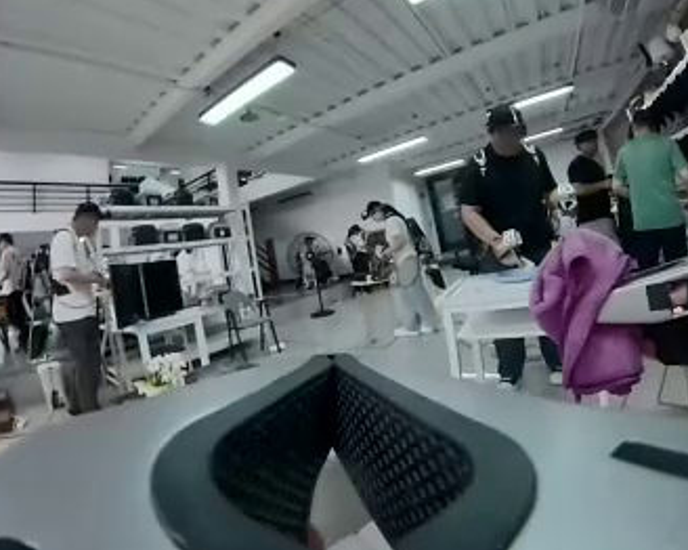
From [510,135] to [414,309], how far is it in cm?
233.2

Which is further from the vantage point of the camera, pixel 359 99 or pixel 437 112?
pixel 437 112

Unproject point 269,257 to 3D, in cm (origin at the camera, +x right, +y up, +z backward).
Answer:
(-141.0, 31.2, -595.4)

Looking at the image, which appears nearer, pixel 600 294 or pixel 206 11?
pixel 600 294

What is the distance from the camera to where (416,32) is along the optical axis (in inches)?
92.82

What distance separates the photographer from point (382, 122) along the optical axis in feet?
14.90

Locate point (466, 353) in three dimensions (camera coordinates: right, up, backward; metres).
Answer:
(1.091, -0.731, -2.827)

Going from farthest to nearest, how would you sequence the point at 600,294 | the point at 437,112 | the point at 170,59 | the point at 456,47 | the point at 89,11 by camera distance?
the point at 437,112
the point at 456,47
the point at 170,59
the point at 89,11
the point at 600,294

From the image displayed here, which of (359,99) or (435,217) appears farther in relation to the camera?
(435,217)

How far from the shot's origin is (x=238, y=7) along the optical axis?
164.8 cm

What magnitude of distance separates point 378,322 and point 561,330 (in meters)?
4.27

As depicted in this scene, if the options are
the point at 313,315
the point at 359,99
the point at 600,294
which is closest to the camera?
the point at 600,294

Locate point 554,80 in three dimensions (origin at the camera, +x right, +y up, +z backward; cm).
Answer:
(332.1, 278.9, -376.7)

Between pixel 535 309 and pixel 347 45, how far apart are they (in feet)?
9.96

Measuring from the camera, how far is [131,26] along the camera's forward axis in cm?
153.2

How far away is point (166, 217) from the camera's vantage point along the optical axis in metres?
3.56

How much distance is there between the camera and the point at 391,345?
3461 mm

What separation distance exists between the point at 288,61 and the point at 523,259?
212.6 cm

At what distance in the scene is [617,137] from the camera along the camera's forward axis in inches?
201.12

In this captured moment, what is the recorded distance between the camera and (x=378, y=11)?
198.8cm

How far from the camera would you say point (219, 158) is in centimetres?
435.5

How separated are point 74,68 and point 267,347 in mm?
3598

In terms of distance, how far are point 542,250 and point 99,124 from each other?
4.44 m
